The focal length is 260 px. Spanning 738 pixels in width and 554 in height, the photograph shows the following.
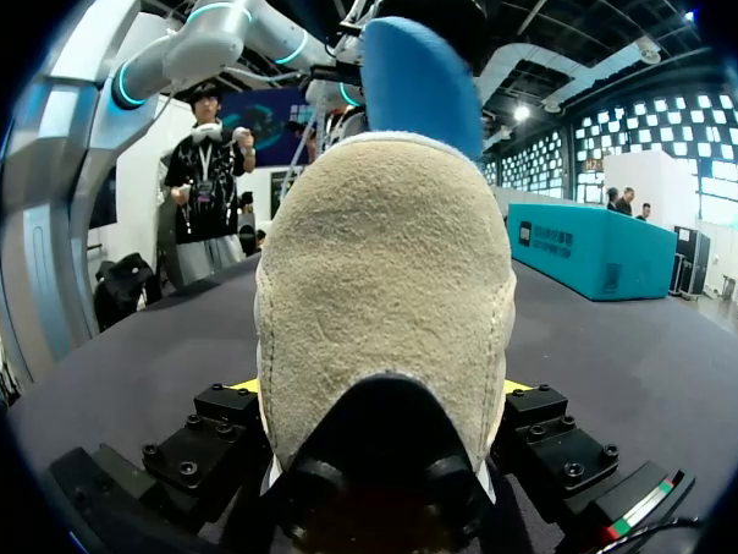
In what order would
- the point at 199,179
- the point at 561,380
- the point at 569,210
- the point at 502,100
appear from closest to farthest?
the point at 561,380
the point at 569,210
the point at 199,179
the point at 502,100

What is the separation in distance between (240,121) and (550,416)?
84.34 inches

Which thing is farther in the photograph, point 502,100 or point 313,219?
point 502,100

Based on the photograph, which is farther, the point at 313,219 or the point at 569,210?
the point at 569,210

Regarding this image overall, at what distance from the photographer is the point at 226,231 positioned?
1.345m

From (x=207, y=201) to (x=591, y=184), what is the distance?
644.3 cm

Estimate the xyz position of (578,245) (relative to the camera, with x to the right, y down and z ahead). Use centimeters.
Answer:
(34.1, -5.4, 31.5)

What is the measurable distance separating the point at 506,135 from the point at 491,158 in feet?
2.409

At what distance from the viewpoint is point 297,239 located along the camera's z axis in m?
0.061

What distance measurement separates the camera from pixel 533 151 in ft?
15.226

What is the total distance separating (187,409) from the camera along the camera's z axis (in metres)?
0.115

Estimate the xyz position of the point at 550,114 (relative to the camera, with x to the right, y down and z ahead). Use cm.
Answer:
(395.0, -364.9, 376.8)

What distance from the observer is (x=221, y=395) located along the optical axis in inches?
2.94

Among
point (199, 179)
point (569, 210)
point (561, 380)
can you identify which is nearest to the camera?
point (561, 380)

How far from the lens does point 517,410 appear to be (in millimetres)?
64

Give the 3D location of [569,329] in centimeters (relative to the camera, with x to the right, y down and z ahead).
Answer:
(21.3, 5.6, 20.9)

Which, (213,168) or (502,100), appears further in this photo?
(502,100)

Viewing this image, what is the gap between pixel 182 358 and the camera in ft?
0.539

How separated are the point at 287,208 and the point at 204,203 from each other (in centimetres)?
147.7

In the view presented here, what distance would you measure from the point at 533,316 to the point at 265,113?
6.692 feet

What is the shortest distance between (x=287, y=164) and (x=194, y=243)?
2.934 feet

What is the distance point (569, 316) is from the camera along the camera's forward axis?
240mm

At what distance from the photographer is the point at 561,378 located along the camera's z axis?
0.459 feet
